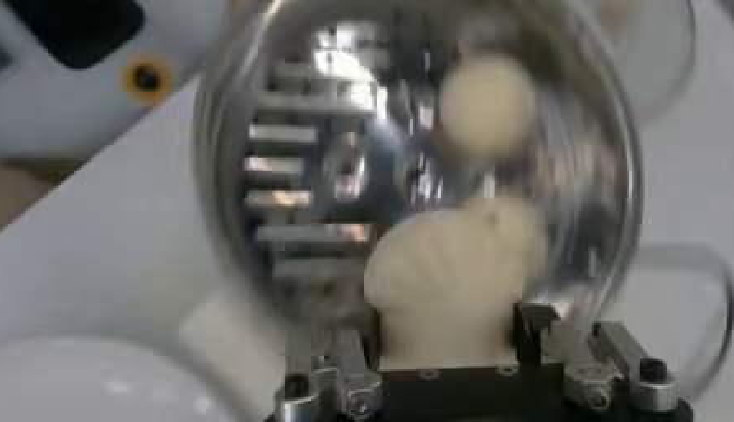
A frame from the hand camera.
point (83, 310) observed depth:
477 millimeters.
point (680, 27) vs point (171, 381) depth delta:
168 millimeters.
nearer of point (272, 28) and point (35, 419):
Point (272, 28).
estimated depth of point (208, 328):
504 millimeters.
viewer distance to point (139, 318):
488 millimeters.
direct distance point (208, 328)–point (83, 310):
101 millimeters.
